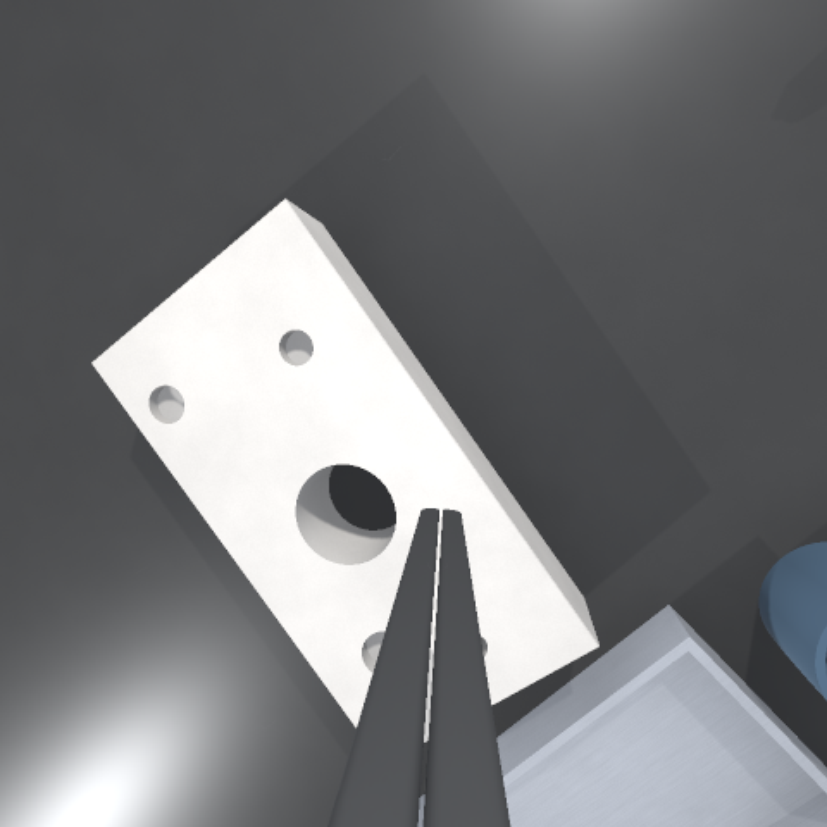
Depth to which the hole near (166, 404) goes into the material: 0.006 metres
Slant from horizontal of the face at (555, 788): 0°
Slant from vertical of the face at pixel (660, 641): 0°
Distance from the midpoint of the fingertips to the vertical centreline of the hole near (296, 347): 0.083 metres
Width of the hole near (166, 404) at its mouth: 0.017 metres
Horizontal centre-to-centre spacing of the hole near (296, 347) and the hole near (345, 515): 0.072 metres
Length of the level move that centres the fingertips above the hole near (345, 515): 0.052 metres
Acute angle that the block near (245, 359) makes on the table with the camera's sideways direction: 54°
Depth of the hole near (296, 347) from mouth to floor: 0.007 metres
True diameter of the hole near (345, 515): 0.044 metres
